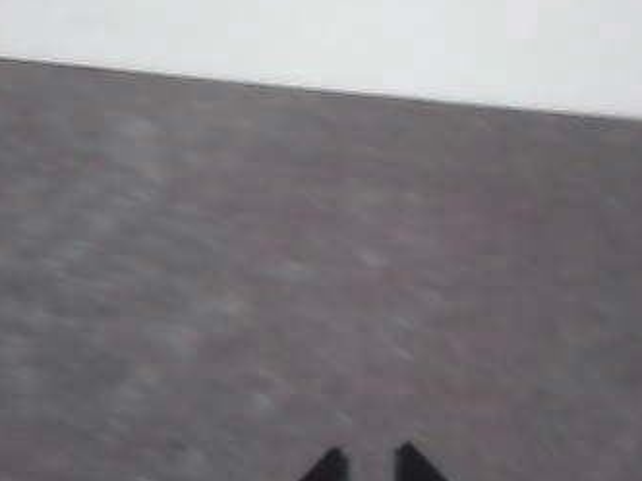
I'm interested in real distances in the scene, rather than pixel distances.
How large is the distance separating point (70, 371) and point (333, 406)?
0.377 feet

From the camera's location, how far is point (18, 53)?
751mm

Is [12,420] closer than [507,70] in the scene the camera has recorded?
Yes

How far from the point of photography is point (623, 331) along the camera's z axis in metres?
0.424

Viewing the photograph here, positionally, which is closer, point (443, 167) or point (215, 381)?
point (215, 381)

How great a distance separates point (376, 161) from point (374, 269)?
149 mm

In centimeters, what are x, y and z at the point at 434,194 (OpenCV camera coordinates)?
(7.3, -3.0, 55.7)

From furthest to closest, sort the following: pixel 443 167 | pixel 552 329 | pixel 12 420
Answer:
pixel 443 167, pixel 552 329, pixel 12 420

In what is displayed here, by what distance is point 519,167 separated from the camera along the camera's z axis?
0.601 meters

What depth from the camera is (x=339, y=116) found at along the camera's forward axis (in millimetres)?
677

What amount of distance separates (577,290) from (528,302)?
0.031 m

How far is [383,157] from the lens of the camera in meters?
0.609

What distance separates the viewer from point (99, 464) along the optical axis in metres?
0.331

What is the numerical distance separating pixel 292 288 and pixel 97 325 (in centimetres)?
9.8

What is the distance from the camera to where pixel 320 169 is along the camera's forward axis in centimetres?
58.4

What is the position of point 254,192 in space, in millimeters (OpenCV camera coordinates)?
(-42, -30, 549)

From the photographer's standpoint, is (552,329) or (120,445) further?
(552,329)

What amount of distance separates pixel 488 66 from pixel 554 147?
0.306 feet

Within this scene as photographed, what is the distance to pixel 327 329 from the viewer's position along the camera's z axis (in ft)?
1.370

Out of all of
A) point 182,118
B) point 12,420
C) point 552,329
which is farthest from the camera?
point 182,118

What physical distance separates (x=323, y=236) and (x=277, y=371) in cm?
13.1

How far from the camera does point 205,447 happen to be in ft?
1.123

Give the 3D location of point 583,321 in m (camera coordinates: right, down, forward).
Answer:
(0.131, 0.041, 0.430)
